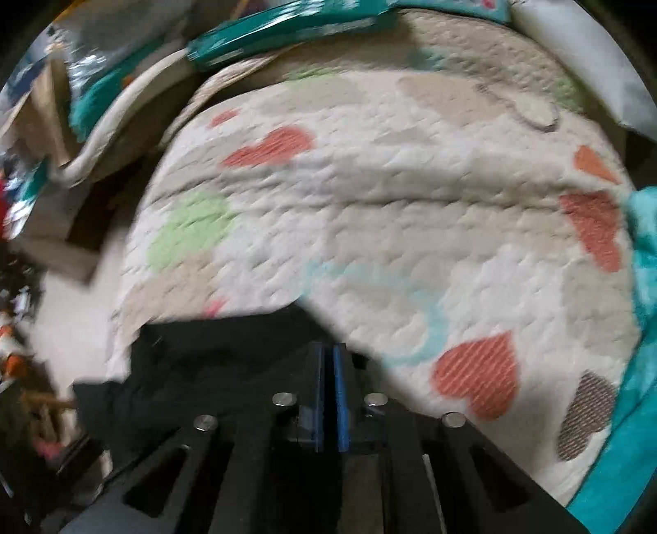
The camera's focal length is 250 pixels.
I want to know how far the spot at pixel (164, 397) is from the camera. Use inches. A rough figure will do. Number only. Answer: 5
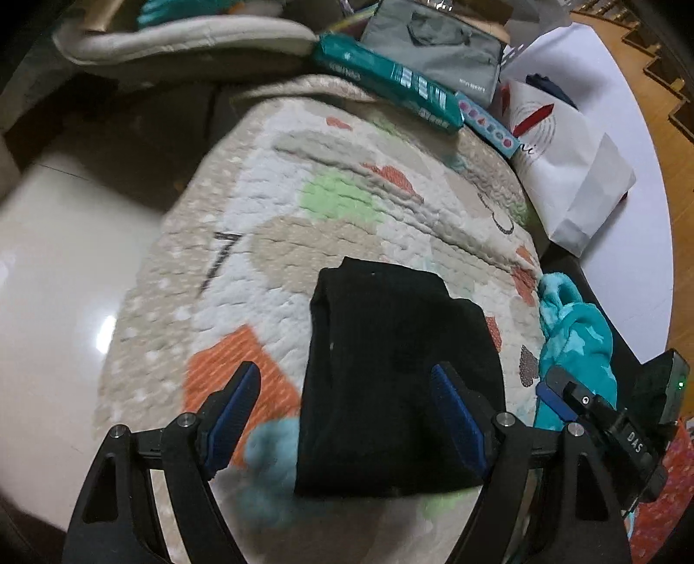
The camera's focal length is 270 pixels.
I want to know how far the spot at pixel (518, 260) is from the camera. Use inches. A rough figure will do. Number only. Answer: 16
